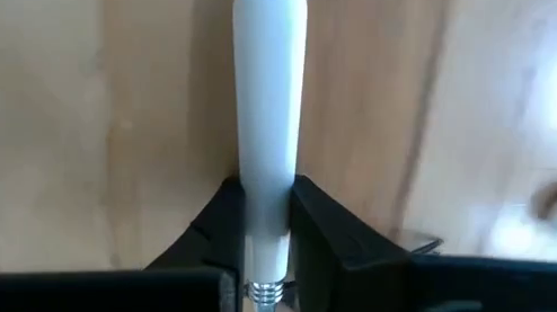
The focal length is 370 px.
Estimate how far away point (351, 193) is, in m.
0.116
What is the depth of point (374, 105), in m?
0.105
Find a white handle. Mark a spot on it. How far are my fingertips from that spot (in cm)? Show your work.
Where the fingertips would meet: pixel (264, 193), depth ~ 10.9 cm
White handle: pixel (268, 99), depth ~ 8.6 cm
Ahead = object depth - fingertip depth = 8.6 - 10.9 = -2.3 cm
Right of the fingertips ~ -0.1 cm
Down from the fingertips ~ -2.6 cm
Distance = sqrt(ahead**2 + right**2 + down**2) = sqrt((-2.3)**2 + (-0.1)**2 + (-2.6)**2) = 3.5 cm
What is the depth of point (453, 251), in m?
0.133
